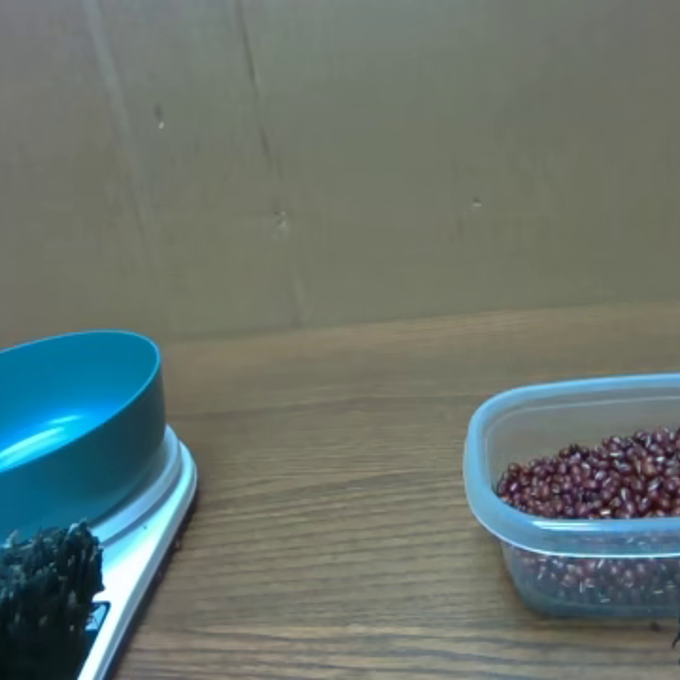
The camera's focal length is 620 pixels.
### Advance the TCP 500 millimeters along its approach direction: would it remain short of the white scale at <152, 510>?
no

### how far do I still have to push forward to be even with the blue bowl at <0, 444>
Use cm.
26.7 centimeters

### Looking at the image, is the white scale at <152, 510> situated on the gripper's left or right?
left

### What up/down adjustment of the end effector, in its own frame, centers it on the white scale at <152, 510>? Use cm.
down by 17.4 centimeters

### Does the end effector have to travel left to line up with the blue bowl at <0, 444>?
yes

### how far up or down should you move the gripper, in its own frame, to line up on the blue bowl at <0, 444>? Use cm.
down by 16.4 centimeters

